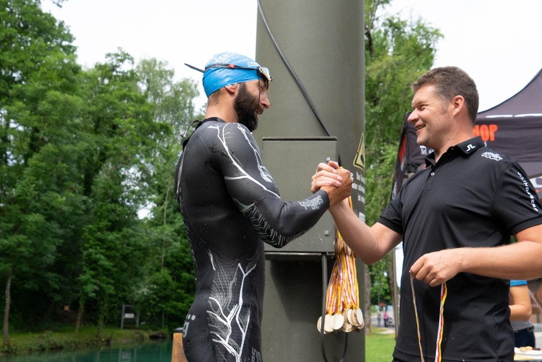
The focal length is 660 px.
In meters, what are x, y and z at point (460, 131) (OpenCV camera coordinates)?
(0.79, -0.21, 2.71)

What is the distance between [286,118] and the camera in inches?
149

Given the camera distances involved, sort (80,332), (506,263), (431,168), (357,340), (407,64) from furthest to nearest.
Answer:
(80,332), (407,64), (357,340), (431,168), (506,263)

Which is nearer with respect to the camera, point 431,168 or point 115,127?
point 431,168

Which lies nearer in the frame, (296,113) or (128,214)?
(296,113)

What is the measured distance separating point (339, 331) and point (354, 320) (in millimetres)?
206

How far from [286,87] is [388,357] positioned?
14294 millimetres

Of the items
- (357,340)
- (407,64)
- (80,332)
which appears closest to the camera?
(357,340)

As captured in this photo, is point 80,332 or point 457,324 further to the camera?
point 80,332

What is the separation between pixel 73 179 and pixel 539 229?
3823 cm

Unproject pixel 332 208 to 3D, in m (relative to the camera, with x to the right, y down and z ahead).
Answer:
(0.26, 0.12, 2.77)

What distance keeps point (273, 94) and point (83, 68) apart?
44.1m

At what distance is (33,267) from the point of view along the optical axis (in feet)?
119

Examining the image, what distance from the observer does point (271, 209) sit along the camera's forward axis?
238 centimetres

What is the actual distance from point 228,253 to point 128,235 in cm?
4140

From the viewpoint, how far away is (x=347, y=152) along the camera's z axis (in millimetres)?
3869

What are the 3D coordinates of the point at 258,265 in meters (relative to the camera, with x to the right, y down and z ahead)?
(-0.05, 0.33, 2.61)

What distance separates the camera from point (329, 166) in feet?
8.78

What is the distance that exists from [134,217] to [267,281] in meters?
41.8

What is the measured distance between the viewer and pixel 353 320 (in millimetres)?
3397

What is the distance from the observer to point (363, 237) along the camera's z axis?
112 inches

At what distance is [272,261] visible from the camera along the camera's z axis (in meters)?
3.69

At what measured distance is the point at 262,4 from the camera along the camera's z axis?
13.0 ft
